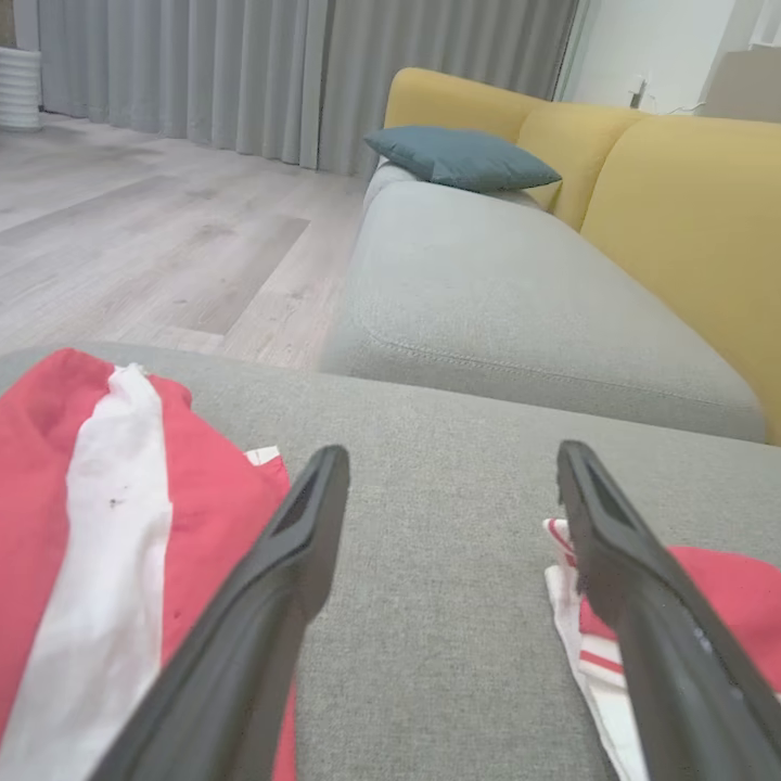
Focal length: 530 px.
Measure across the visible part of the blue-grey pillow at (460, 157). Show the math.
Real size ≈ 64.0 cm
Endpoints: (365, 138), (559, 177)
Size in pixels = √((559 - 365)² + (177 - 138)²) = 198 px
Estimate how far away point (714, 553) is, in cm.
25.4
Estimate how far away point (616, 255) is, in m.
1.284
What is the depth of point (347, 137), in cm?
334.2
